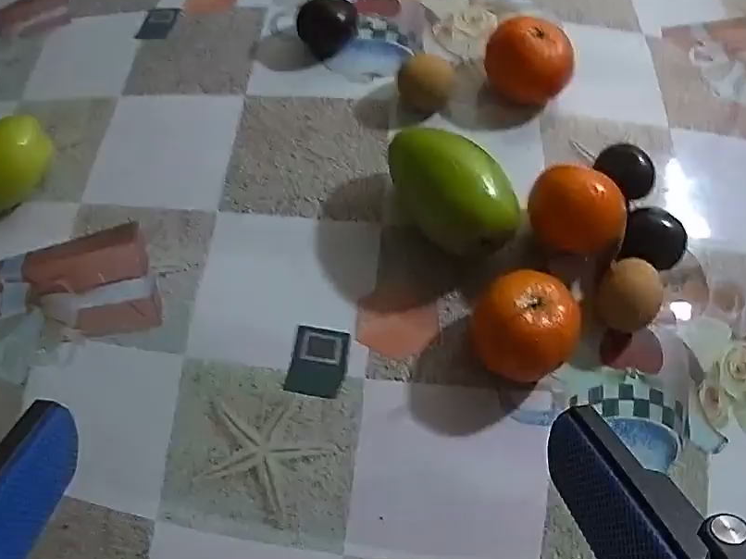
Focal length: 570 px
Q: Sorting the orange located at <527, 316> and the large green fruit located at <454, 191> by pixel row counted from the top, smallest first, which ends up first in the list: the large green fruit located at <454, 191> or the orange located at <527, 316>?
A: the large green fruit
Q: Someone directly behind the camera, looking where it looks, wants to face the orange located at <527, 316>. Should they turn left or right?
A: right
